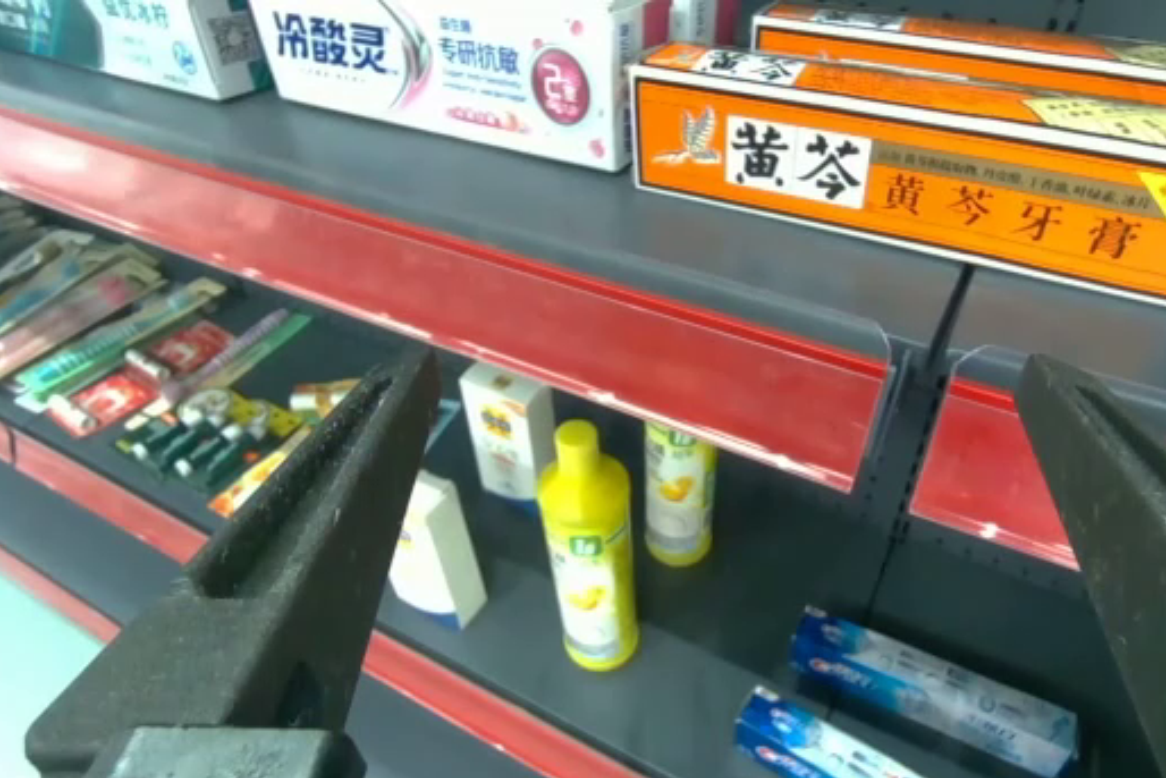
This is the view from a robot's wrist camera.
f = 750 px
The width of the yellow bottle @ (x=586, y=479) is 5.3cm.
